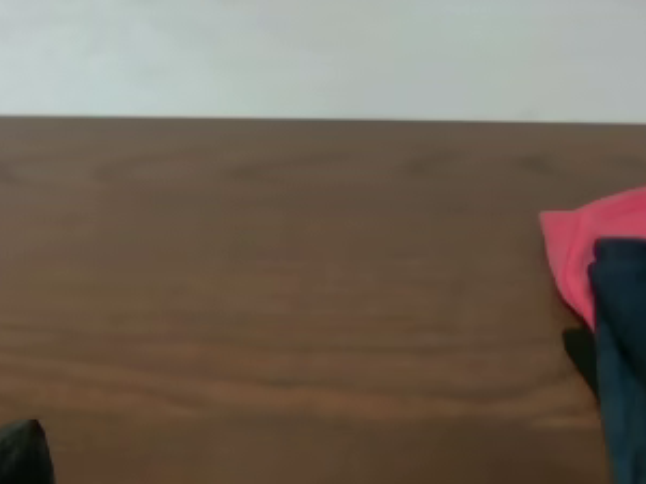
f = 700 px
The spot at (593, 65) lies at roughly 55 centimetres from the camera.
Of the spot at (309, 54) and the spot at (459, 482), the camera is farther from the spot at (309, 54).
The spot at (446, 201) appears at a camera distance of 48 centimetres.
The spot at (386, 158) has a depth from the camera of 54 centimetres.
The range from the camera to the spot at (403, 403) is 33 centimetres.
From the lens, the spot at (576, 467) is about 29 centimetres away.
